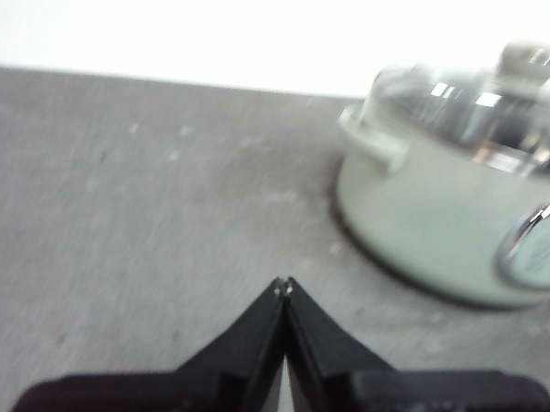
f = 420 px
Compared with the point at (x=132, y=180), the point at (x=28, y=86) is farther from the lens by 6 inches.
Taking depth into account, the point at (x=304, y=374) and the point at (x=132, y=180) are 15 inches apart.
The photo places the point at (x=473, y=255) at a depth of 13 inches.
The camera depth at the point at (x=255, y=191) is 18 inches.
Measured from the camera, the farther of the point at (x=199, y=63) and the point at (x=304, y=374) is the point at (x=199, y=63).
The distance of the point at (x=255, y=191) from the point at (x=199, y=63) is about 14 inches.
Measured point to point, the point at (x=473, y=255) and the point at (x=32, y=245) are 14 inches apart.
